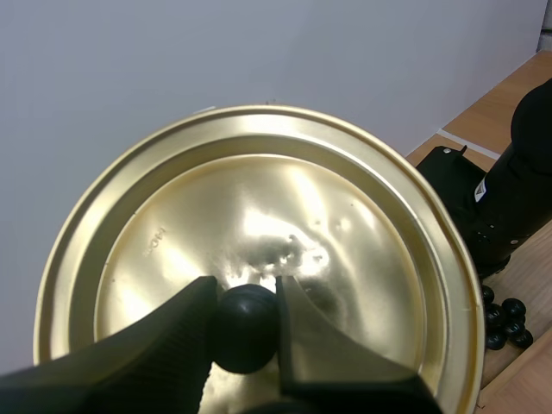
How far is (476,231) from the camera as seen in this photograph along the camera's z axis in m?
0.29

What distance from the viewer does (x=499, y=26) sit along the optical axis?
52.7 cm

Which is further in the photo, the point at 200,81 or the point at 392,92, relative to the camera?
the point at 392,92

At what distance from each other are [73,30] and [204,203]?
211mm

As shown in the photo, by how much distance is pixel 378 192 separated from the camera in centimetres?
13.9

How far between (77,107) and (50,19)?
0.215 ft

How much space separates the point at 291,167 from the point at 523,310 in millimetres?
335

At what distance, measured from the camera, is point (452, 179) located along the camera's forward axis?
0.31 metres

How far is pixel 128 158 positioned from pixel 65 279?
0.06 metres

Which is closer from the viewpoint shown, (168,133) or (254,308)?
(254,308)

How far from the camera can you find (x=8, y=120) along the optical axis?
0.856ft

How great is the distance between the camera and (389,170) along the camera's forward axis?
0.14 metres

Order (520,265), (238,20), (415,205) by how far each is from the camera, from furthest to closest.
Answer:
(520,265) → (238,20) → (415,205)

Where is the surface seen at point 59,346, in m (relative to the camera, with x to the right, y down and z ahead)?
(-0.089, 0.056, 0.132)

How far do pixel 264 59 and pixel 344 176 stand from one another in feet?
0.83

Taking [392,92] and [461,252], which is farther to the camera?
[392,92]

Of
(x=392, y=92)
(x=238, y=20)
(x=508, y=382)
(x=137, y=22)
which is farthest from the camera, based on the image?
(x=392, y=92)

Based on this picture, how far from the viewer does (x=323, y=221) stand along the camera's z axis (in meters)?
0.14

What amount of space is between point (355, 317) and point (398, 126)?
45.3 cm

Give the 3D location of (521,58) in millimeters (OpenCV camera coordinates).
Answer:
(438, -272, 609)

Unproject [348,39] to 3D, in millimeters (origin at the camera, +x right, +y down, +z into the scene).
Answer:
(78, -196, 391)

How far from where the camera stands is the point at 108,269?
146mm

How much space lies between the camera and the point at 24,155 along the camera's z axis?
10.99 inches
